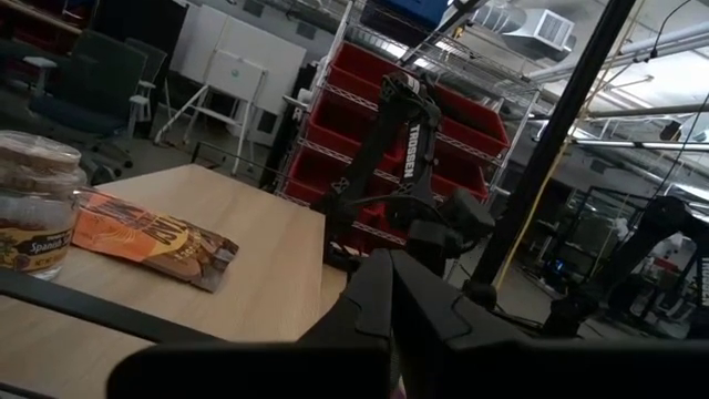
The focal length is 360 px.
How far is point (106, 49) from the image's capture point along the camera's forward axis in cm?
275.4

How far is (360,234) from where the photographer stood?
6.793 feet

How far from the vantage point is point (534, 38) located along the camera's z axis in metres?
3.092

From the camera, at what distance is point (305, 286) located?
0.930ft

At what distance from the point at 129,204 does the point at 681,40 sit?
4.078m

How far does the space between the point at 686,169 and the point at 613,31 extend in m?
4.669

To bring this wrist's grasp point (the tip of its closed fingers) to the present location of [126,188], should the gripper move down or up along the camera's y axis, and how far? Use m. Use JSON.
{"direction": "up", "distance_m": 0.032}

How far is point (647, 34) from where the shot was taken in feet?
10.064

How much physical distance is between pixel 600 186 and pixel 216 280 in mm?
5410

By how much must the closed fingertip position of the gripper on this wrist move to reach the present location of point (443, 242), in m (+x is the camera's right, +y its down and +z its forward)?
(0.104, 0.031, 0.362)

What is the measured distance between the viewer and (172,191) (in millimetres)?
370

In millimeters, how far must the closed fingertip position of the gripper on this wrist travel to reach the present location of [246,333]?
132

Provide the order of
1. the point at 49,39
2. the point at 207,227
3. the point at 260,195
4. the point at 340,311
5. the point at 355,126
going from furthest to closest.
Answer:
the point at 49,39 → the point at 355,126 → the point at 260,195 → the point at 207,227 → the point at 340,311

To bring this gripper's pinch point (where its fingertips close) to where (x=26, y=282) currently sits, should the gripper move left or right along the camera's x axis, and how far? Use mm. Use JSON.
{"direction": "left", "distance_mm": 123}

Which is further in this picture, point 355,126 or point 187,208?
point 355,126

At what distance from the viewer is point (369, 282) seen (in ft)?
0.262

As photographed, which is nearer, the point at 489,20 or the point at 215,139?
the point at 489,20

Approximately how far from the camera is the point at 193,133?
181.15 inches

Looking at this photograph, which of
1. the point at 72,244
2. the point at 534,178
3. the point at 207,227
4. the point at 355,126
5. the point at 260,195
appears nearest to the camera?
the point at 72,244

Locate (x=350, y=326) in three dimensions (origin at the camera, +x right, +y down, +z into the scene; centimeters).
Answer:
(-0.1, 2.1, 6.1)

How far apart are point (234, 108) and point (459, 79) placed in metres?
2.756

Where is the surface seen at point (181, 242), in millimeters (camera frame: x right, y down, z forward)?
(-122, 27, 247)

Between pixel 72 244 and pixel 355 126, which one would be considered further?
pixel 355 126

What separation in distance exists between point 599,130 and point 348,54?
3.669 m

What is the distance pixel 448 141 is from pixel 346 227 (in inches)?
62.56

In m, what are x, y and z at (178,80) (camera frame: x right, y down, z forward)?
(-2.264, -1.568, 4.530)

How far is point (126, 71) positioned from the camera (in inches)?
109.25
